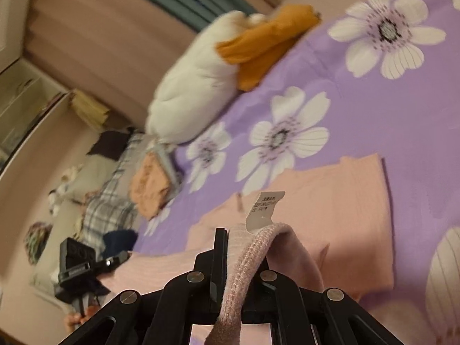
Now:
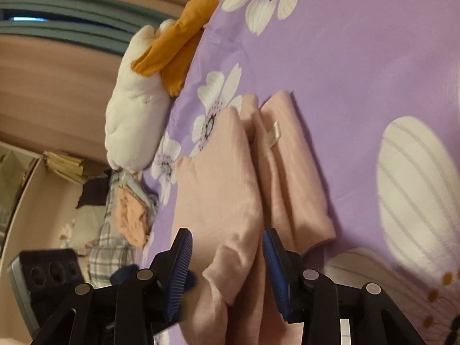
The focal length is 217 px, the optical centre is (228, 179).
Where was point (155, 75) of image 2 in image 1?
[236, 65]
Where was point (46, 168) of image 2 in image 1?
[69, 106]
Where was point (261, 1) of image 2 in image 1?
[366, 45]
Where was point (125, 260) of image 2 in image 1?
[123, 222]
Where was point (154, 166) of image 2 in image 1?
[192, 146]
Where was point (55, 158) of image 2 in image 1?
[82, 98]
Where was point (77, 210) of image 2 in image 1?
[88, 156]
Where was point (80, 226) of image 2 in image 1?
[86, 172]
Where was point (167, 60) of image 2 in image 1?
[252, 56]
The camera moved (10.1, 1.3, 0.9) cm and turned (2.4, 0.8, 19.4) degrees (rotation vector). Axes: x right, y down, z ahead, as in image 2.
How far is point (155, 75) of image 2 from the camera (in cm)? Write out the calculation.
Same point in image 1: (236, 65)
Lens distortion: too large to triangulate
Depth by eye ~ 46.3 cm
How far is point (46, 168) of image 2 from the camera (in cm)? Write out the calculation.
Same point in image 1: (69, 106)
Lens distortion: too large to triangulate
Depth by eye ~ 149.1 cm
